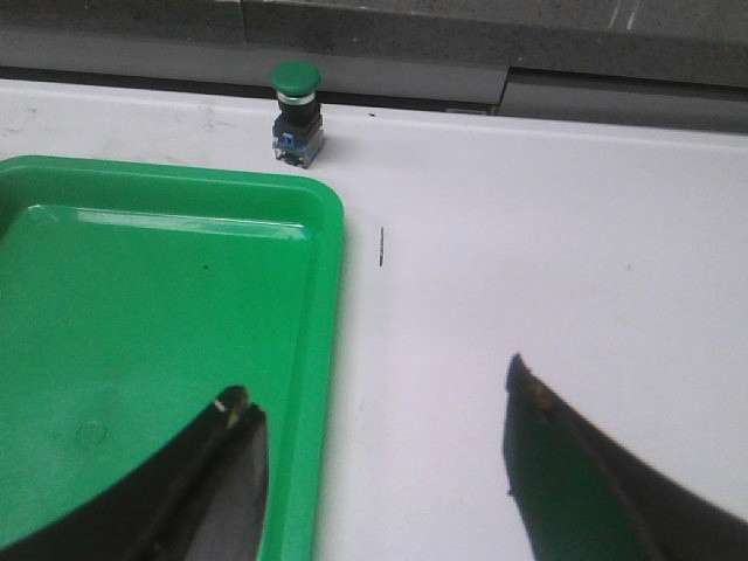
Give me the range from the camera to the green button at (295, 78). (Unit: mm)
Somewhere near 424 mm.
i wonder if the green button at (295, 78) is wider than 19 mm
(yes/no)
Yes
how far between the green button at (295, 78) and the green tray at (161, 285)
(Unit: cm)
Somewhere around 17.7 cm.
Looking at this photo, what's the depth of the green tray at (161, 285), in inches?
Its depth is about 15.4 in.
